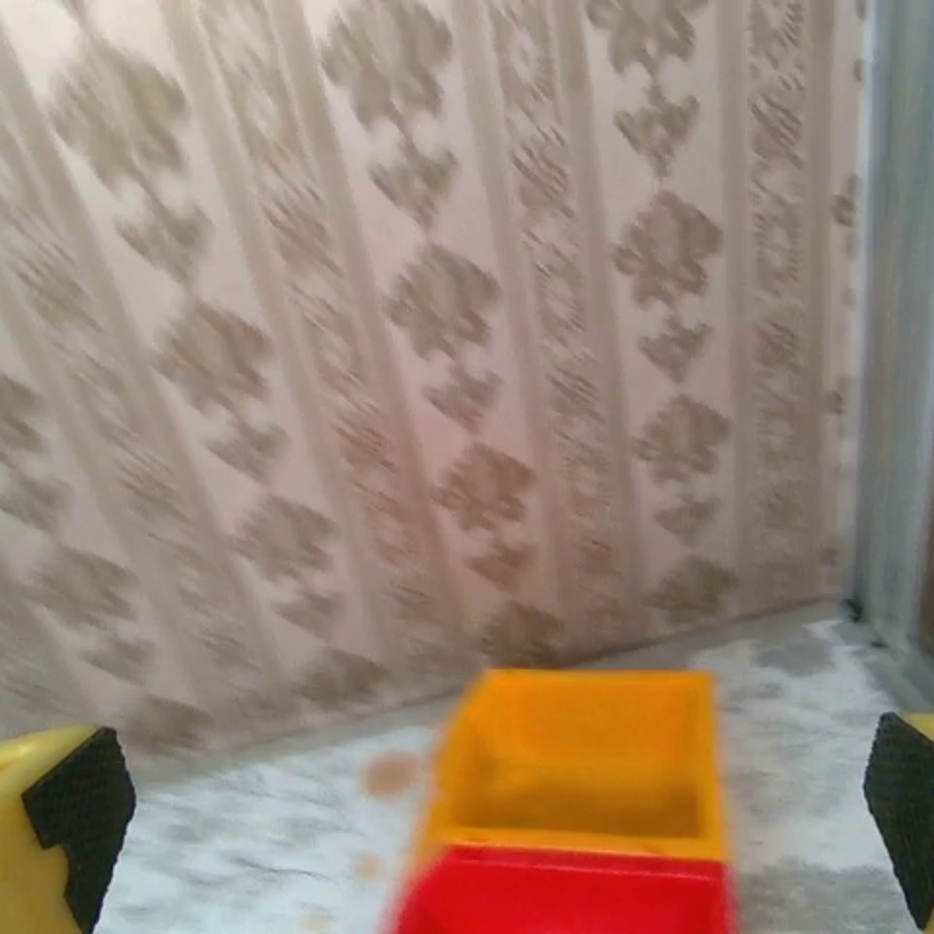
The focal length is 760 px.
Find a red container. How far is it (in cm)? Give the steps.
Pixel: (479, 890)
Edge pixels: (409, 890), (728, 890)
Size in pixels = 728 - 409 = 319 px
Physical size ≈ 16.1 cm
Distance = focal length · physical size / size in pixels = 760 · 16.1 / 319 = 38.4 cm
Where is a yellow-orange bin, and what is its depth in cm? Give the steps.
Pixel: (563, 759)
Edge pixels: (436, 766), (716, 765)
Size in pixels = √((716 - 436)² + (766 - 765)²) = 280 px
Physical size ≈ 16.8 cm
Distance = focal length · physical size / size in pixels = 760 · 16.8 / 280 = 45.6 cm
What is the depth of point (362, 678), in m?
0.584
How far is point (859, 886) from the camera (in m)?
0.406
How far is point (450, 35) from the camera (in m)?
0.391
